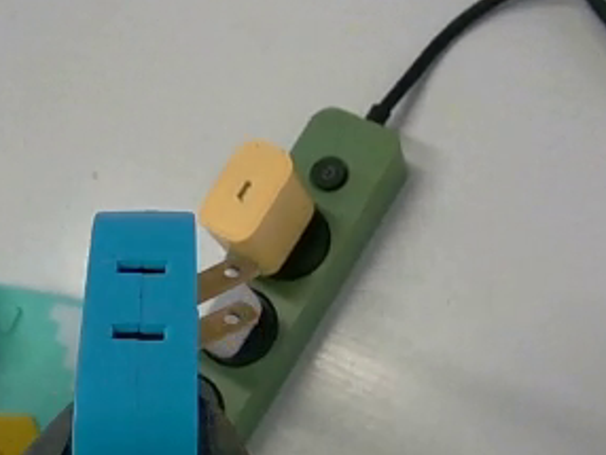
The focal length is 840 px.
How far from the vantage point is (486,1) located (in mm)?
426

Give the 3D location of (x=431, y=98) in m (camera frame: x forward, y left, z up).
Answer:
(0.421, -0.060, 0.061)

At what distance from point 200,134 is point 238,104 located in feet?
0.082

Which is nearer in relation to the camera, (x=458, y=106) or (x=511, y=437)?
(x=511, y=437)

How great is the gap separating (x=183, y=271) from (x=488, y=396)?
267 mm

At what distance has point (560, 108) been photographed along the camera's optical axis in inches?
15.96

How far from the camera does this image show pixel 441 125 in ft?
1.361

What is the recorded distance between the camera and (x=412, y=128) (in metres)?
0.418

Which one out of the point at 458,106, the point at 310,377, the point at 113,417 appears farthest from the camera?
the point at 458,106

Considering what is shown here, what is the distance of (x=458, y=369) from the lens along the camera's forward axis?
1.218 ft

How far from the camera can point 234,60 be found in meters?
0.454

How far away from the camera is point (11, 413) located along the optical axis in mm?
362

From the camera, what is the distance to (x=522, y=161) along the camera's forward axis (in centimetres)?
40.0

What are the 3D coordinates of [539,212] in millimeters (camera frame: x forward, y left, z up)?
(390, -103, 5)

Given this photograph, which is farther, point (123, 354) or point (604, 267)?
point (604, 267)

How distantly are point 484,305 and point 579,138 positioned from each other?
87 mm

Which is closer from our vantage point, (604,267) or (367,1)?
(604,267)

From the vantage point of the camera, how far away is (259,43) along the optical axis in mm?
454

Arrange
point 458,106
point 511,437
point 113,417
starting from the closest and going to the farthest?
point 113,417 → point 511,437 → point 458,106

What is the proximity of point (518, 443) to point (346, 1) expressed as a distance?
0.238m

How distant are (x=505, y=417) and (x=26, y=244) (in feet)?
0.850

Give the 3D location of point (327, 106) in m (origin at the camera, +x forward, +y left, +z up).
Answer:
(0.400, -0.010, 0.055)
